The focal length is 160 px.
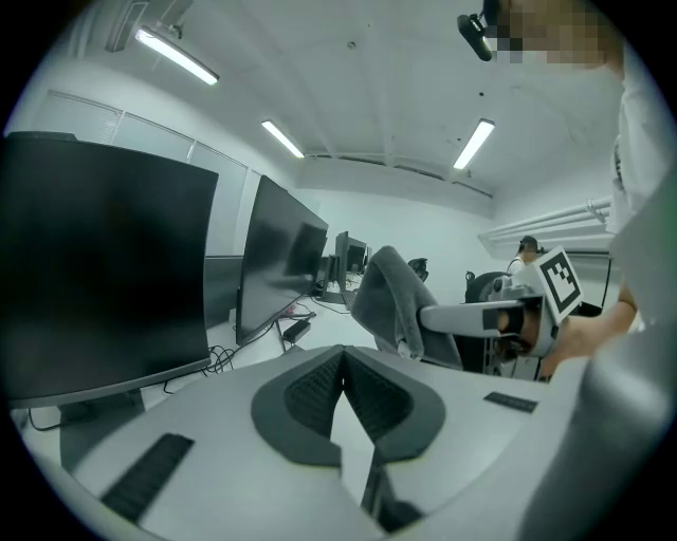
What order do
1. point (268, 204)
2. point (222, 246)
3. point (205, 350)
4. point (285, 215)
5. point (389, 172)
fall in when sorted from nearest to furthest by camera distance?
point (205, 350) → point (268, 204) → point (285, 215) → point (222, 246) → point (389, 172)

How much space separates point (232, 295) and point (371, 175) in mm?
4250

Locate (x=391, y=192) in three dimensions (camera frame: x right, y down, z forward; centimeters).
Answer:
(125.8, -189.2, 365.6)

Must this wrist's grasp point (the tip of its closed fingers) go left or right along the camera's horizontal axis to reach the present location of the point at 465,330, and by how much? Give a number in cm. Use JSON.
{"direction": "right", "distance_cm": 10.7}

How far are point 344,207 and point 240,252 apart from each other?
264.5 cm

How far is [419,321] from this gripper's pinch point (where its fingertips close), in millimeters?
80

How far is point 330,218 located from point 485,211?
4.049 meters

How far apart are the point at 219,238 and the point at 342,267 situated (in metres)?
2.827

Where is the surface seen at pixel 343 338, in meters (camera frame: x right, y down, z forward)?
(0.008, 0.285, 0.617)

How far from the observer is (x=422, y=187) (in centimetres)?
349.5

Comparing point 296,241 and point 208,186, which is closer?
point 208,186

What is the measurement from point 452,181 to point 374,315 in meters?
4.682

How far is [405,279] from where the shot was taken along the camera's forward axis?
0.535 ft

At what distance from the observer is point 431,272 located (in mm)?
3492

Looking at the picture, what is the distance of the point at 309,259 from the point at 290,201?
0.347 m

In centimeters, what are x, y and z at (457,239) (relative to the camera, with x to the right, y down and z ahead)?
(281.7, -71.4, 334.6)

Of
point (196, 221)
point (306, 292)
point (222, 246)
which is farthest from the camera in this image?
point (222, 246)

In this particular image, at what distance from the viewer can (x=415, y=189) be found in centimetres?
353.5

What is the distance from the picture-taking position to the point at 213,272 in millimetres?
436

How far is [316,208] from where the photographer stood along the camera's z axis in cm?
399.3

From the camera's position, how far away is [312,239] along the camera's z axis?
663mm

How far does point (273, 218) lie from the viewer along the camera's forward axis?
1.084 ft

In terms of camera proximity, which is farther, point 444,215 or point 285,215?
point 444,215

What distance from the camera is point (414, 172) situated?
3.528 metres

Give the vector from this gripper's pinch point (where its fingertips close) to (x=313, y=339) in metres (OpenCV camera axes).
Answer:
(-0.112, 0.216, 0.459)

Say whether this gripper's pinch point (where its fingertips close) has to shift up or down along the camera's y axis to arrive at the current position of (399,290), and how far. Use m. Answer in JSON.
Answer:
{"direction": "up", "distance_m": 0.031}

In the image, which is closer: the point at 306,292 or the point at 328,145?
the point at 306,292
